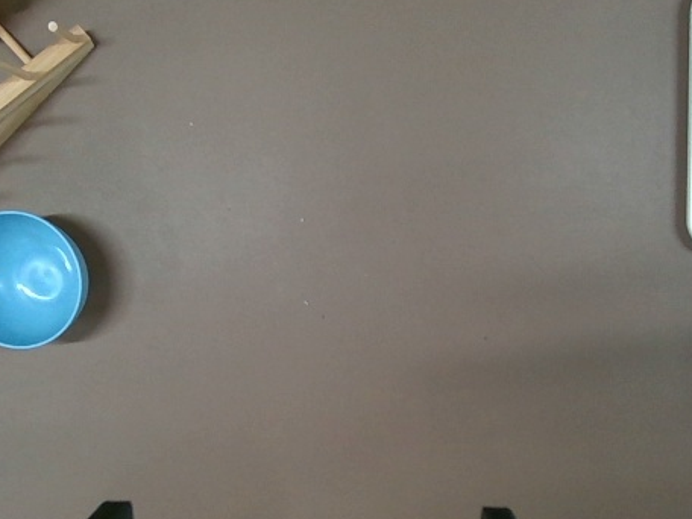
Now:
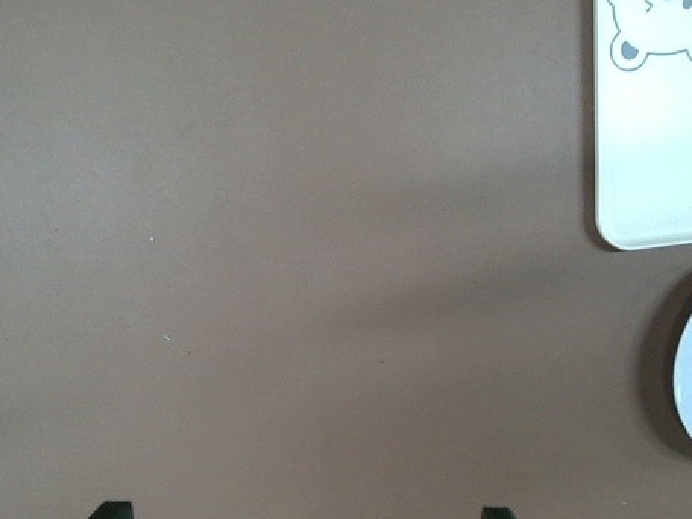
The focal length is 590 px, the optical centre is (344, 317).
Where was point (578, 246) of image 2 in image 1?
[670, 248]
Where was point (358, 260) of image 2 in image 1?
[470, 248]
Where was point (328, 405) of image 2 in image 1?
[435, 373]
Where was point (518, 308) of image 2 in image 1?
[611, 300]
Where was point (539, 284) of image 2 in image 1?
[631, 279]
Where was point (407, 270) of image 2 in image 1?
[512, 259]
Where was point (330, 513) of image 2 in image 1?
[429, 472]
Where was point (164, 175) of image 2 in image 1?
[317, 169]
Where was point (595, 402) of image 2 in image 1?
[683, 394]
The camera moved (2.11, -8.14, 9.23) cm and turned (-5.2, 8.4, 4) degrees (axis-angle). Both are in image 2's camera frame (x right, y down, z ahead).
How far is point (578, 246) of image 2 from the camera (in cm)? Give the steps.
In image 1: (670, 248)
Lens distortion: small
Without the rotation = (670, 248) rotated by (5.2, -8.4, -4) degrees = (562, 181)
Shift in y = 181 - 246 = -65 px
Pixels from centre = 181 - 317 = -136 px
Depth = (focal length * move down - pixels from centre * move ahead) / shift = (590 * (-8.14) - (-136) * 9.23) / (-65) = (-4802.6 - (-1255.28)) / (-65) = -3547.32 / (-65) = 54.6 cm
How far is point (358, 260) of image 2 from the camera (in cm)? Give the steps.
In image 1: (470, 248)
Lens distortion: small
Without the rotation = (470, 248) rotated by (5.2, -8.4, -4) degrees = (376, 189)
Shift in y = 189 - 260 = -71 px
Pixels from centre = 189 - 317 = -128 px
Depth = (focal length * move down - pixels from centre * move ahead) / shift = (590 * (-8.14) - (-128) * 9.23) / (-71) = (-4802.6 - (-1181.44)) / (-71) = -3621.16 / (-71) = 51.0 cm
